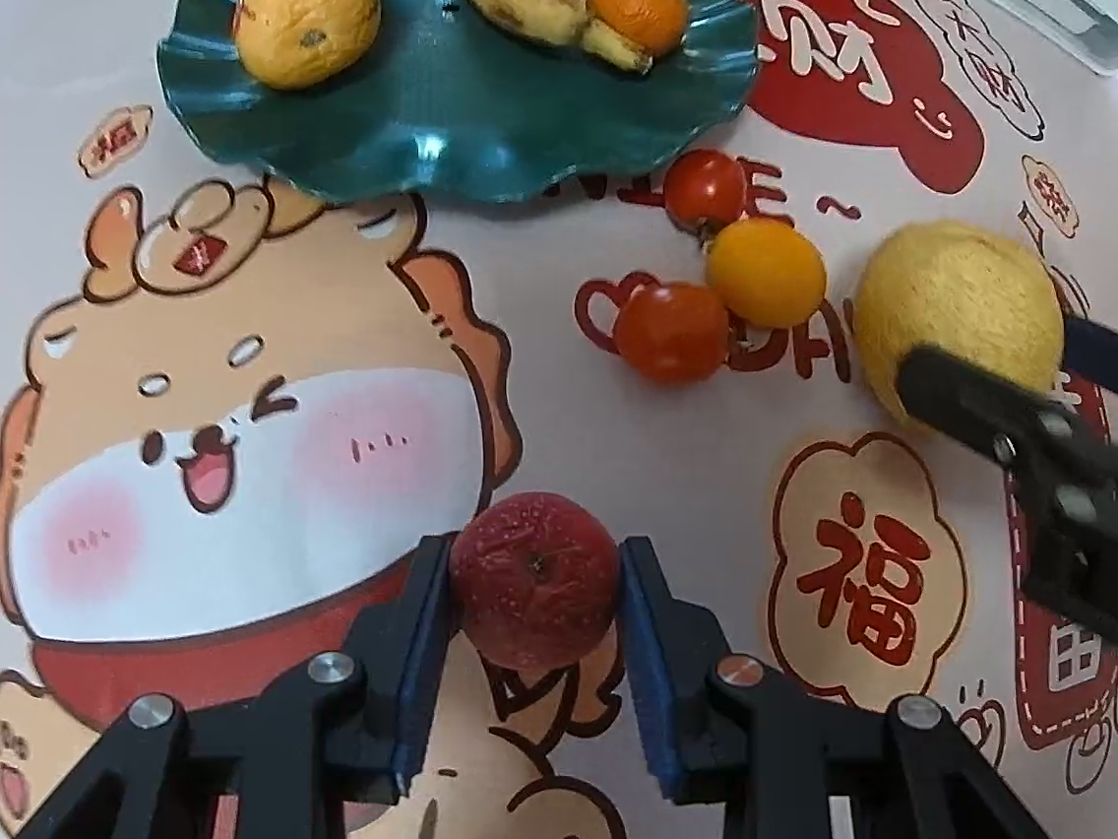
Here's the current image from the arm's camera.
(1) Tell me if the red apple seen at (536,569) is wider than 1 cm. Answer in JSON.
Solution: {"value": true}
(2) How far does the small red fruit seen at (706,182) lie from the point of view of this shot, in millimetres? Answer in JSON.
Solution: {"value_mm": 171}
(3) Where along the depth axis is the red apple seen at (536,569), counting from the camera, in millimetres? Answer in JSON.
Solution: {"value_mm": 104}
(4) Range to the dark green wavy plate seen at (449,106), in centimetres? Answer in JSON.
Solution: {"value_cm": 19.3}
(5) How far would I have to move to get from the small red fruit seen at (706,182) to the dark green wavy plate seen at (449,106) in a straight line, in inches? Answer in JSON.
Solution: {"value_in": 3.6}
